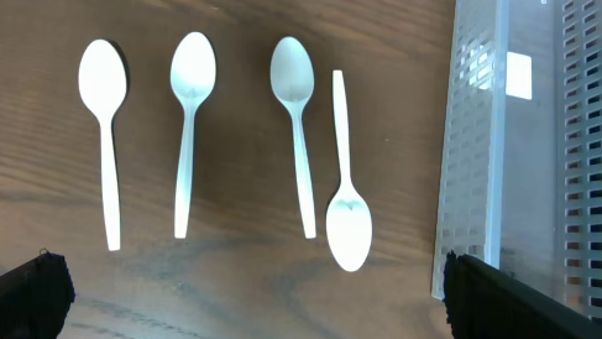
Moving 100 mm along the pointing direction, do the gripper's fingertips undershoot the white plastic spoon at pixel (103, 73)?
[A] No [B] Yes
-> [B] Yes
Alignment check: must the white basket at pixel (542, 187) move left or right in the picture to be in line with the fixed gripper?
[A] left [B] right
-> [A] left
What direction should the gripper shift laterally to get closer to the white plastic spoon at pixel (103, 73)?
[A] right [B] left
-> [B] left
